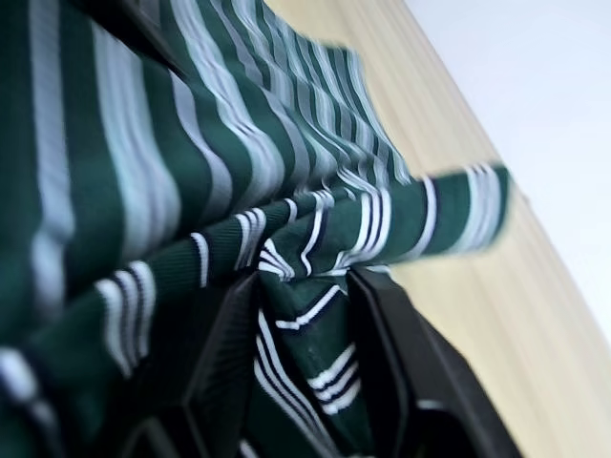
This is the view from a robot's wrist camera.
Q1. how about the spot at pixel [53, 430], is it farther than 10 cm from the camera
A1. No

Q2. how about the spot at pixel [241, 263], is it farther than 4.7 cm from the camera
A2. Yes

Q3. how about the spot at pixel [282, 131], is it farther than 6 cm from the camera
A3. Yes

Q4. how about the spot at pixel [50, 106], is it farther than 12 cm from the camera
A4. No

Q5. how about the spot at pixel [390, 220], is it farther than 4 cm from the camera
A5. Yes

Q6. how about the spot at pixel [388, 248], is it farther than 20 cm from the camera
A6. No

